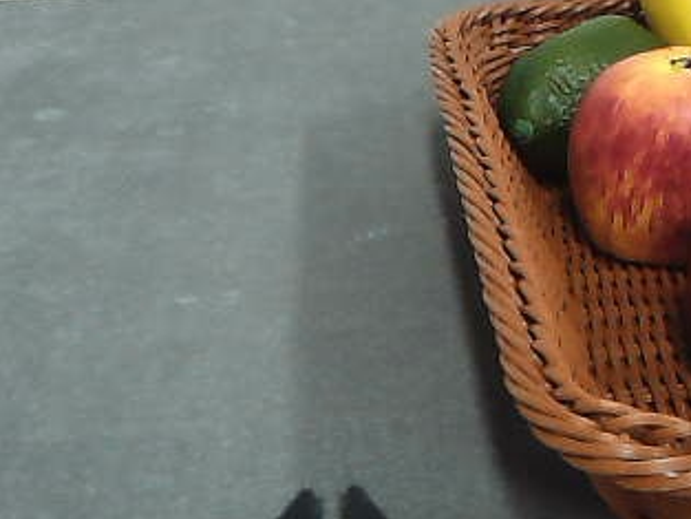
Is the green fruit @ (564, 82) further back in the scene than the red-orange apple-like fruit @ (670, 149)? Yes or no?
Yes.
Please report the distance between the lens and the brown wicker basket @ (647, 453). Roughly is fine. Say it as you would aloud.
Twenty-one centimetres.
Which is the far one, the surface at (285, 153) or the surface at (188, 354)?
The surface at (285, 153).
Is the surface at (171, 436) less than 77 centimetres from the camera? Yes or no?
Yes.
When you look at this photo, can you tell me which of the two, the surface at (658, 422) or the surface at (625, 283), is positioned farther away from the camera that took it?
The surface at (625, 283).
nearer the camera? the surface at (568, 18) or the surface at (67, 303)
The surface at (67, 303).
